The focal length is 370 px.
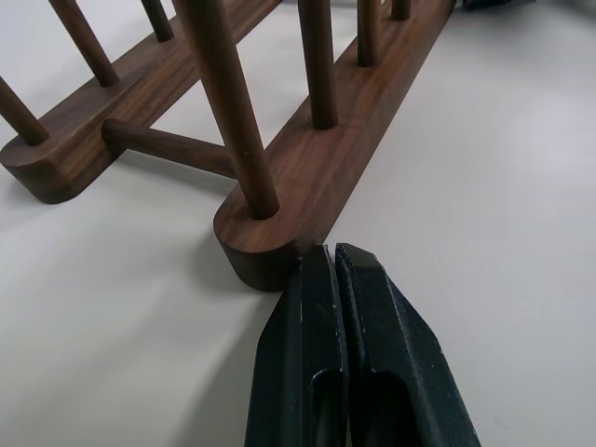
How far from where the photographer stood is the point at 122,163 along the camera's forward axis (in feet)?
0.492

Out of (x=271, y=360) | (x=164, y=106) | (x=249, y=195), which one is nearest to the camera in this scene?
(x=271, y=360)

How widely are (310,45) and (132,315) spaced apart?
90 millimetres

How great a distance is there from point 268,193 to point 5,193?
13.5cm

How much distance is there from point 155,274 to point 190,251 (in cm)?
1.2

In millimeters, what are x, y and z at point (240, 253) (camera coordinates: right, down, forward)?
(-14, 7, 89)

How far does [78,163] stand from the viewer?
137mm

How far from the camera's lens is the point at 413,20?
15.6cm

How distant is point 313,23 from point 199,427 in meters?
0.102

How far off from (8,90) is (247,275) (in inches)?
4.31

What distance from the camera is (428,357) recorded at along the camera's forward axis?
61mm

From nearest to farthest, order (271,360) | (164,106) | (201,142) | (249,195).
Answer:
1. (271,360)
2. (249,195)
3. (201,142)
4. (164,106)

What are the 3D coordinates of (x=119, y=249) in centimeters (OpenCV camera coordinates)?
(-5.8, 0.8, 11.8)

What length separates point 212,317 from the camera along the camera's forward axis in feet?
0.331

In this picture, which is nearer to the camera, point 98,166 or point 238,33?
point 98,166

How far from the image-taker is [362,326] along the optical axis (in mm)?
63

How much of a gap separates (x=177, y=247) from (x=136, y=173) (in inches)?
1.82

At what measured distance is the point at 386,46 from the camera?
14.3cm

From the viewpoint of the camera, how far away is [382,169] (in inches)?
5.06

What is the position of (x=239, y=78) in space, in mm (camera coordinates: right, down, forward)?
(-11, -28, 69)

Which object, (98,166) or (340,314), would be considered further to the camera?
(98,166)

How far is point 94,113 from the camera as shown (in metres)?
0.142

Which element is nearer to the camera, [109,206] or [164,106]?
[109,206]
